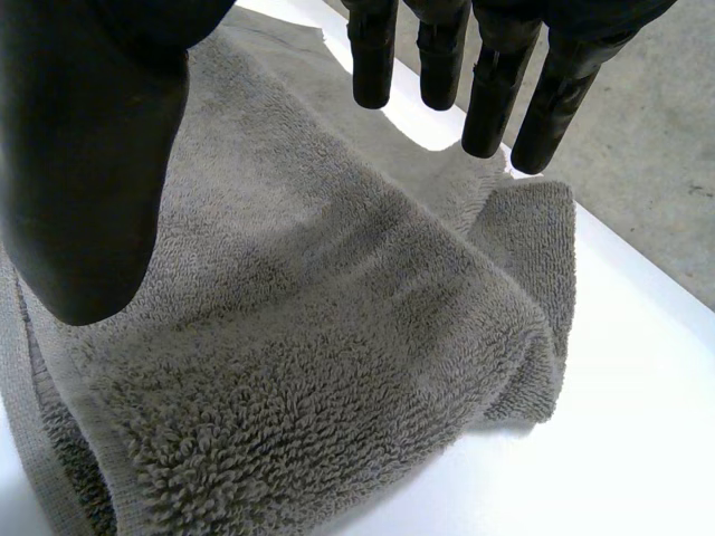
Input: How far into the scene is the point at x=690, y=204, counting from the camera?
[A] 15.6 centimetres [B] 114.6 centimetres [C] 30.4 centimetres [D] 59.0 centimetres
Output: D
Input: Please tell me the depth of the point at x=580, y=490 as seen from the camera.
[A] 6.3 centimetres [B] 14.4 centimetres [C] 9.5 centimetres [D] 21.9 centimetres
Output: D
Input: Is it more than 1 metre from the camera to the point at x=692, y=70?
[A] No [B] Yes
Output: A
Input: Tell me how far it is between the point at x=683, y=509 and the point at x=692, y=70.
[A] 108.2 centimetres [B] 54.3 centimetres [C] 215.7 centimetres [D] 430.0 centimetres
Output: B
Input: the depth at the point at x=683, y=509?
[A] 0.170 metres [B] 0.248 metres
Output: B
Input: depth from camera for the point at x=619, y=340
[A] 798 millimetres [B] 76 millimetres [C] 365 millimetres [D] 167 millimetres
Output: C
